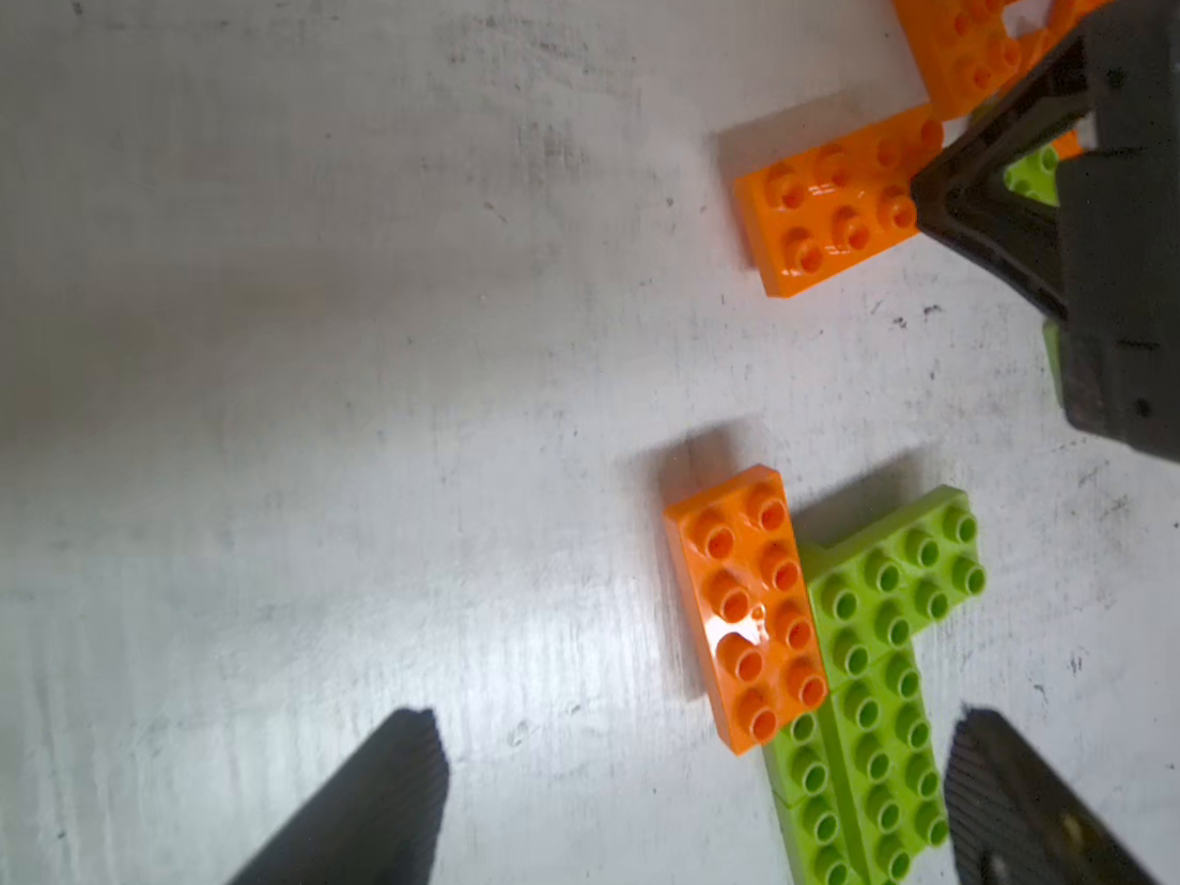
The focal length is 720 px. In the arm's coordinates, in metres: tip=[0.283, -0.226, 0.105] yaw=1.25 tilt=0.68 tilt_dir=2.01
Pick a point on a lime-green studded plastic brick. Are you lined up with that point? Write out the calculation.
Lime-green studded plastic brick: at (889, 580)
Where the gripper would land if it went straight down: (507, 558)
Offset right in the image ≈ 0.102 m
Offset up in the image ≈ -0.016 m
Image right, in the arm's axes = (cos(yaw), sin(yaw)) = (cos(1.25), sin(1.25)) = (0.315, 0.949)
Image up, in the arm's axes = (-sin(yaw), cos(yaw)) = (-0.949, 0.315)
Move = offset right × image right + offset up × image up = 0.102 × (0.315, 0.949) + (-0.016) × (-0.949, 0.315) = (0.047, 0.092) m
New position = tip + move = (0.283, -0.226) + (0.047, 0.092) = (0.330, -0.134) m
Distance to move = √(0.047² + 0.092²) = 0.103 m
Lined up (within 0.02 m)? 0.103 ≥ 0.02, so no
